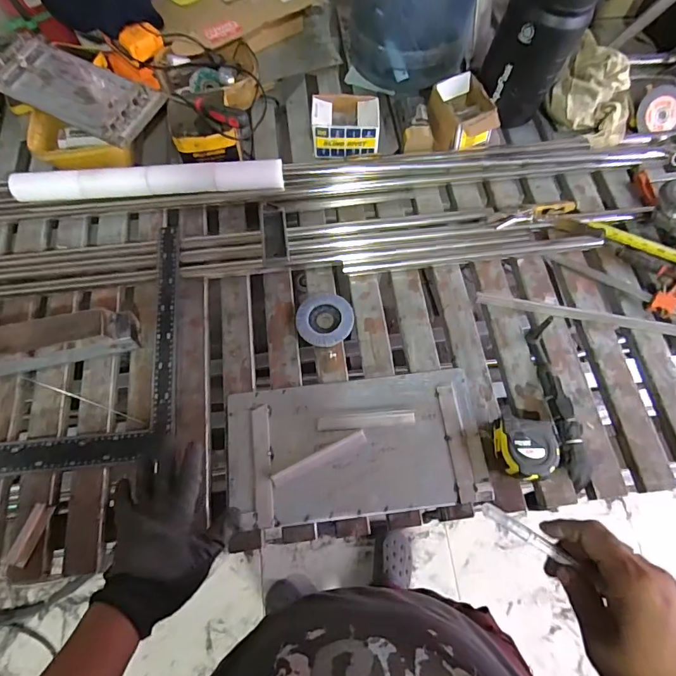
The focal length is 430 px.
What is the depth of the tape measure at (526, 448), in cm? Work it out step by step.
Opposite edges: (493, 448), (560, 448)
Actual span: about 10.0 cm
Apparent span = 560 - 493 = 67 px
Distance from the camera = focal length * actual span / apparent span = 430 * 10.0 / 67 = 64.2 cm
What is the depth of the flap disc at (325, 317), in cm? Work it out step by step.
Opposite edges: (295, 320), (354, 320)
Actual span: about 10.3 cm
Apparent span = 354 - 295 = 59 px
Distance from the camera = focal length * actual span / apparent span = 430 * 10.3 / 59 = 75.1 cm
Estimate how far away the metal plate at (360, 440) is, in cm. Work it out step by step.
Opposite edges: (228, 467), (478, 432)
Actual span: about 38.9 cm
Apparent span = sqrt((478 - 228)^2 + (467 - 432)^2) = 252 px
Distance from the camera = focal length * actual span / apparent span = 430 * 38.9 / 252 = 66.4 cm
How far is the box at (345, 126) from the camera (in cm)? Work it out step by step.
Opposite edges: (311, 126), (380, 126)
Actual span: about 13.9 cm
Apparent span = 380 - 311 = 69 px
Distance from the camera = focal length * actual span / apparent span = 430 * 13.9 / 69 = 86.6 cm
